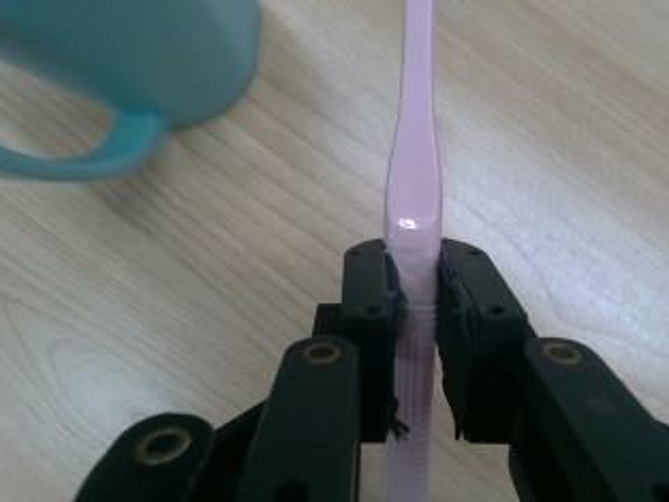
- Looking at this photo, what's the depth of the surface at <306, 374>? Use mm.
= 66
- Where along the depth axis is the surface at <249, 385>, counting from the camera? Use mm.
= 173
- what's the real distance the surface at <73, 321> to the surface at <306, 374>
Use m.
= 0.155
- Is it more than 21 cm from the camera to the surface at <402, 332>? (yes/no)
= No
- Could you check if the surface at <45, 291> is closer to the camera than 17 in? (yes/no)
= Yes
